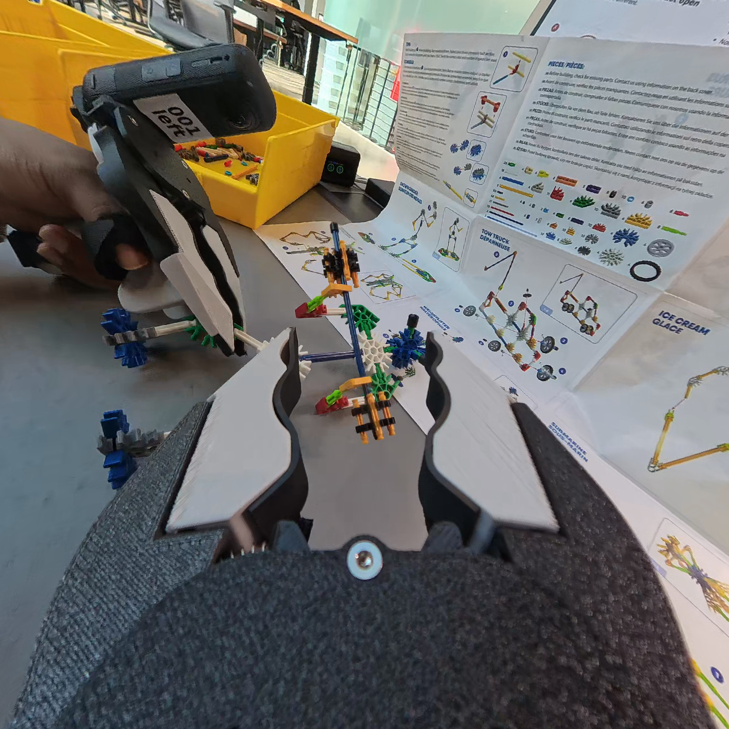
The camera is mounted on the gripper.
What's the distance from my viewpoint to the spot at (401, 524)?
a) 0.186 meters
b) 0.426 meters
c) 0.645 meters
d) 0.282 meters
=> a)
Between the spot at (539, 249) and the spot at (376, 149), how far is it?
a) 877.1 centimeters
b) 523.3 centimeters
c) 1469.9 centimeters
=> b)
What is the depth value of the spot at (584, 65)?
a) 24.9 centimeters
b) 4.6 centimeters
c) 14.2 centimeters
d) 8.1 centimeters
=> a)
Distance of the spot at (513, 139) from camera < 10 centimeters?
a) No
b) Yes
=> a)
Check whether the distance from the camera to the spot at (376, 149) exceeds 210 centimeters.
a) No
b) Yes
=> b)
